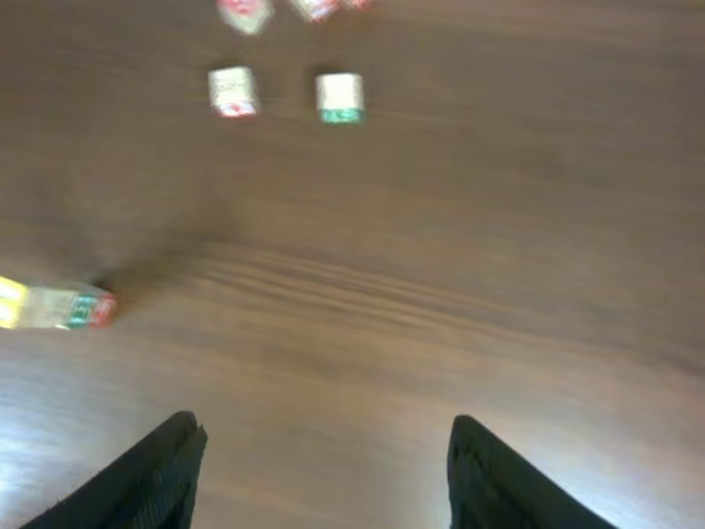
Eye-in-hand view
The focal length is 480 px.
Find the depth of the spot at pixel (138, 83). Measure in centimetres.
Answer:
About 44.2 centimetres from the camera.
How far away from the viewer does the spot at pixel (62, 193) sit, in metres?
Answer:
Depth: 0.431 metres.
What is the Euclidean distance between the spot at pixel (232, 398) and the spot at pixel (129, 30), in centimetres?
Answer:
It's about 36.7 centimetres.
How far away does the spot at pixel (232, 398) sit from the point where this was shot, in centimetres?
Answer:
40.9 centimetres.
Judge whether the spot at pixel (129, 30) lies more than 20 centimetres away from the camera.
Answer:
Yes.
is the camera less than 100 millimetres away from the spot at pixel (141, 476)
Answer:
Yes.
